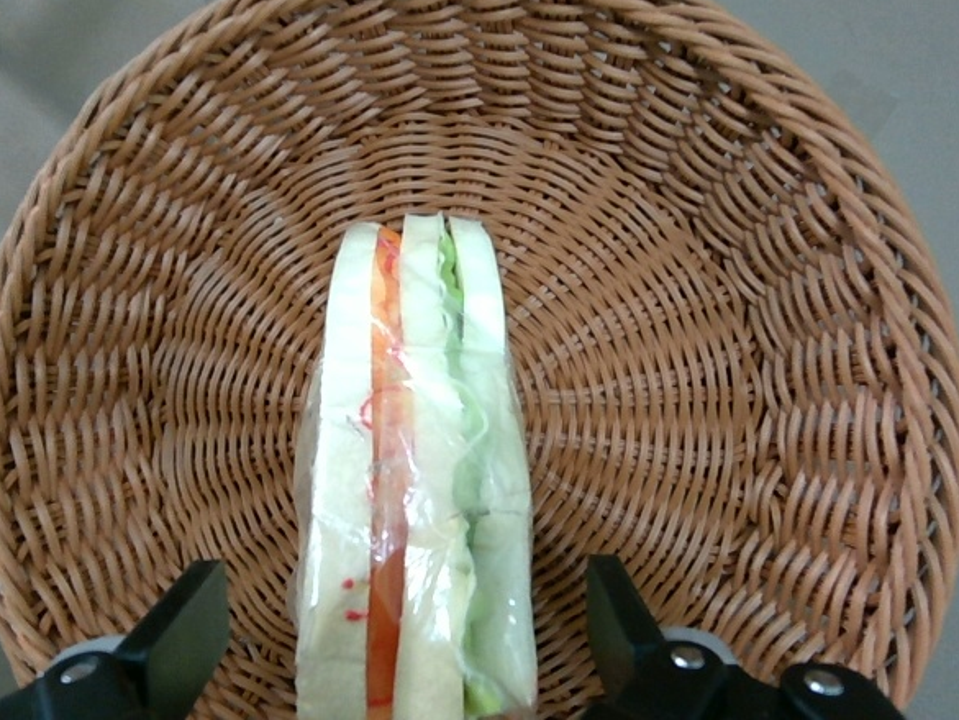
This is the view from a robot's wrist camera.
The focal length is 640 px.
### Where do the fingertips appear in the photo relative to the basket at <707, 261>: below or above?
The fingertips appear below the basket at <707, 261> in the photo.

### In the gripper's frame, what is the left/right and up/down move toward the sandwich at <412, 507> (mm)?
The move is 4 millimeters right and 20 millimeters up.

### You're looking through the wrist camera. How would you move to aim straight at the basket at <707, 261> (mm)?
102 millimeters right and 68 millimeters up in the end effector's frame.

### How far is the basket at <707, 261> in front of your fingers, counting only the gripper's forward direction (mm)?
The basket at <707, 261> is 67 millimeters ahead.

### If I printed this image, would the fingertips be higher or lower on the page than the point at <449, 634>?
In the image, the fingertips appear higher than the point at <449, 634>.

